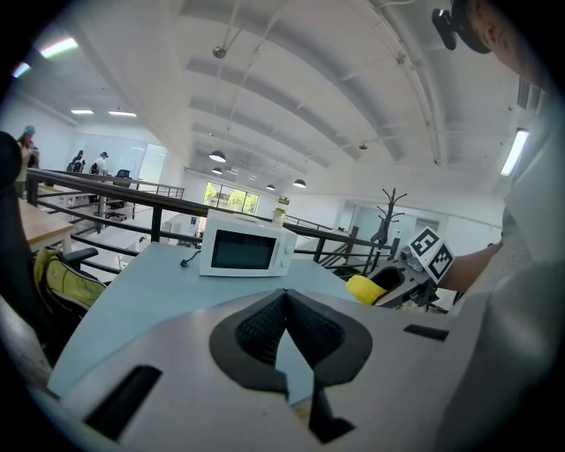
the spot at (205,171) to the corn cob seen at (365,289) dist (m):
7.50
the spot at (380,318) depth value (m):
0.05
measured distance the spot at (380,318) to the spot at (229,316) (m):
0.08
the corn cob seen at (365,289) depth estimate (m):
0.22
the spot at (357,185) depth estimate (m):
4.53
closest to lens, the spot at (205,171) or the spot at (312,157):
spot at (312,157)
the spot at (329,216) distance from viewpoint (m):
5.43
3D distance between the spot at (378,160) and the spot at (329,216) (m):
2.82
